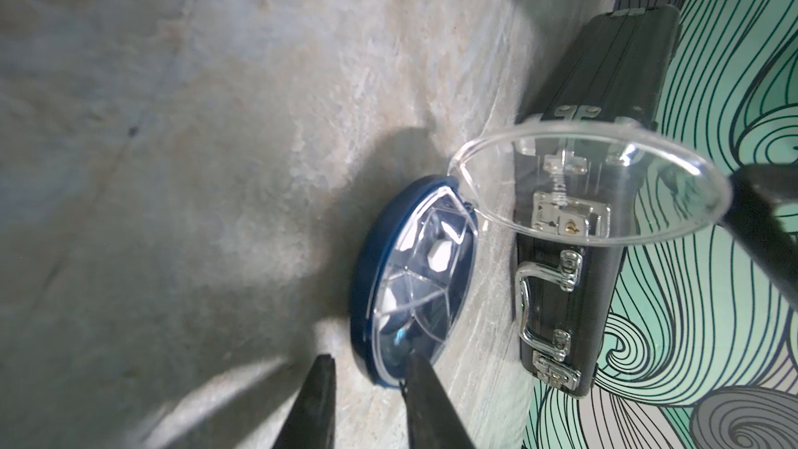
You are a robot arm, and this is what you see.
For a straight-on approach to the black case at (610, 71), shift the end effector 0.161m right and 0.060m up.
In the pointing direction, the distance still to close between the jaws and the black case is 0.155m.
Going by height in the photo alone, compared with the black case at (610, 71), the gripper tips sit lower.
